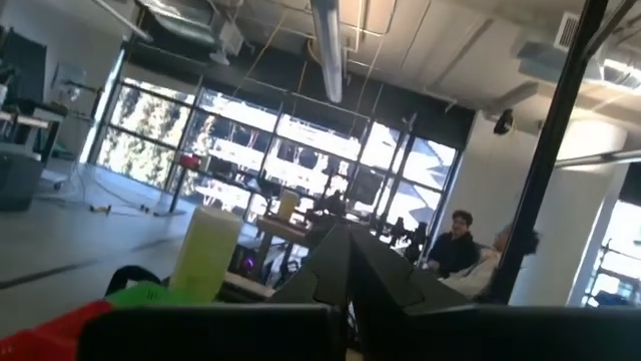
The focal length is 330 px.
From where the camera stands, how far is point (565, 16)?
253.5 cm

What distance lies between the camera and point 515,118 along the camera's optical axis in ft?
14.43

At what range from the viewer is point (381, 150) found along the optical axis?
15.411 ft

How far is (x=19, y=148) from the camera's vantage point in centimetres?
316.7

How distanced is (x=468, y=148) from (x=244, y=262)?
347.6 cm

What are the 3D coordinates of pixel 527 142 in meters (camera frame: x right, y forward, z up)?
(2.798, 4.398, 0.557)

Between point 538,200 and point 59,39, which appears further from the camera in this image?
point 59,39

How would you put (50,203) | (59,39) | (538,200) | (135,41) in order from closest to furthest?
1. (538,200)
2. (50,203)
3. (59,39)
4. (135,41)

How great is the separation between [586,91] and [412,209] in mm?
2368

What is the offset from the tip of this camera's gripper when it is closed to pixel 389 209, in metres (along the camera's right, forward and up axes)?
(0.939, 4.525, -0.342)

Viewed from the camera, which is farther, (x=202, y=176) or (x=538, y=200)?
(x=202, y=176)

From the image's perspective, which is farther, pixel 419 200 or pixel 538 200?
pixel 419 200

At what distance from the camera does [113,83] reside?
482.3cm

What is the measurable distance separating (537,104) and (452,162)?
124.9 cm

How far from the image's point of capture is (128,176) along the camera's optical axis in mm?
4755

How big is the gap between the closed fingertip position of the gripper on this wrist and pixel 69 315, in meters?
0.53

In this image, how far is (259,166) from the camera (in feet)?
15.51

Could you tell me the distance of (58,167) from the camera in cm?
424.1

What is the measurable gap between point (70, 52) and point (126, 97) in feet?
2.93

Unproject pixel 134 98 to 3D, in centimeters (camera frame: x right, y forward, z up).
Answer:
(-283.2, 485.5, 127.9)

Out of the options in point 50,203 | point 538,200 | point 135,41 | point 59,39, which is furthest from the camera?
point 135,41

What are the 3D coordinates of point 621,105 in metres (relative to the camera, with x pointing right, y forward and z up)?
(3.088, 3.317, 0.804)

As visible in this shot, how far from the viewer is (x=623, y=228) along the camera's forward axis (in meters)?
3.99

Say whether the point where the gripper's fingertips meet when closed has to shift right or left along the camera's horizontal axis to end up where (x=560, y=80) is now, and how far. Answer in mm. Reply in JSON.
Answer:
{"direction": "right", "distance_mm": 553}

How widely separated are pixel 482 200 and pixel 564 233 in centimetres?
100.7

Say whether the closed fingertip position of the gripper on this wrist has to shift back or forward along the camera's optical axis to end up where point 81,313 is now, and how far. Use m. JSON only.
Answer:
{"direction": "forward", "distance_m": 0.361}

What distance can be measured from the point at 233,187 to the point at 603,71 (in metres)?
4.25
